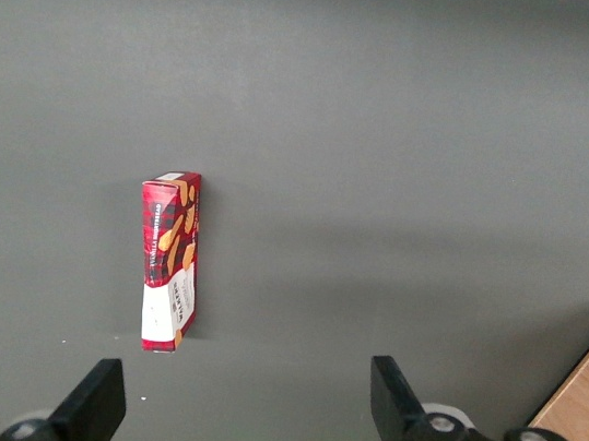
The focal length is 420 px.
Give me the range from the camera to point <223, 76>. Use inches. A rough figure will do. 19 in from the camera.
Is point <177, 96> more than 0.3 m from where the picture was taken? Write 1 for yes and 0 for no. 1
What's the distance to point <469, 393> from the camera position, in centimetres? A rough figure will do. 62 cm.
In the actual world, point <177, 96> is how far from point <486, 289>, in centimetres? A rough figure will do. About 47 cm.
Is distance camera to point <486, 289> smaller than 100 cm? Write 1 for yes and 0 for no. 1
